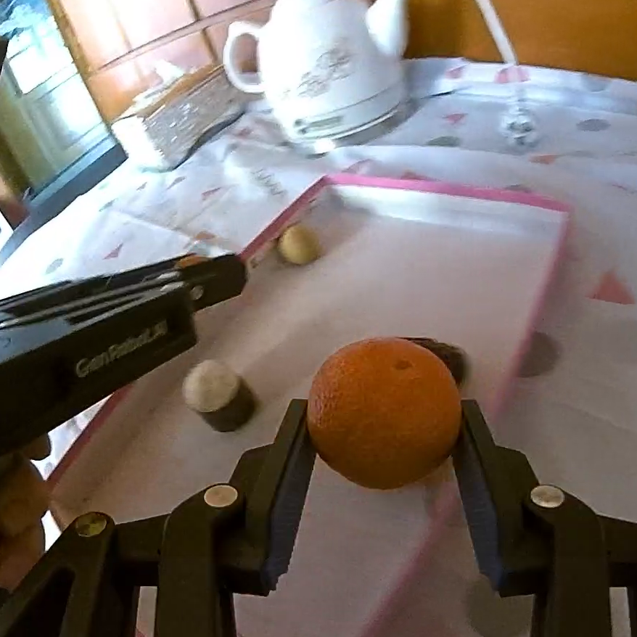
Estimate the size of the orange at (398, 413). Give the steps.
Physical size ≈ 3.6 cm
Edges: (308, 405), (461, 419)
Size in pixels = √((461 − 308)² + (419 − 405)²) = 154 px
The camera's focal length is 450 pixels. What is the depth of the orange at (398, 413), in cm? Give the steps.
Depth = focal length × physical size / size in pixels = 450 × 3.6 / 154 = 10.5 cm
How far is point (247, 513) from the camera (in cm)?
7.3
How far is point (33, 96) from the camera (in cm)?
268.4
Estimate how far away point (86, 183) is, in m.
0.686
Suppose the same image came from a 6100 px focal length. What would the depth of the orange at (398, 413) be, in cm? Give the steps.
Depth = focal length × physical size / size in pixels = 6100 × 3.6 / 154 = 142.6 cm
